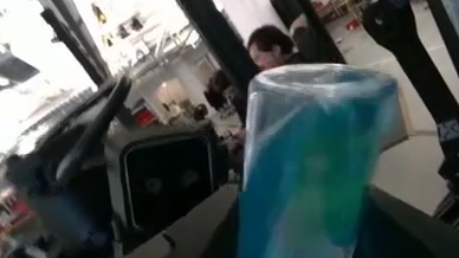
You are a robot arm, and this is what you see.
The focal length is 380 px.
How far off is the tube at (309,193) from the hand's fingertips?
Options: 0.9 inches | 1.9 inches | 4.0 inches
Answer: 0.9 inches
